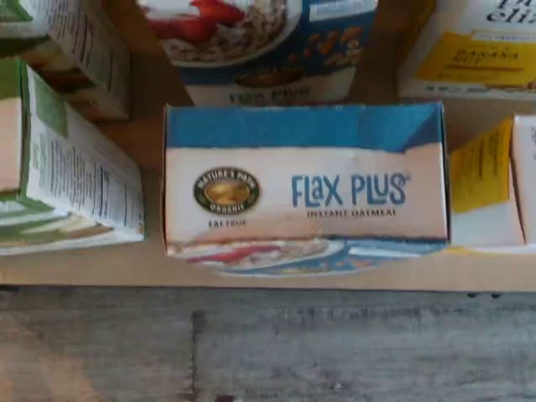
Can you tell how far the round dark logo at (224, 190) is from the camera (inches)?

Approximately 8.8 inches.

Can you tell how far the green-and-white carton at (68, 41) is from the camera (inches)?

Approximately 12.1 inches.

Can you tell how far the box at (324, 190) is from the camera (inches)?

Approximately 8.8 inches.

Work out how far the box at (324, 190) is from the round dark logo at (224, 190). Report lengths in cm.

It's about 4.5 centimeters.

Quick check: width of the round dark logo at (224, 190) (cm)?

2.9 centimeters wide.

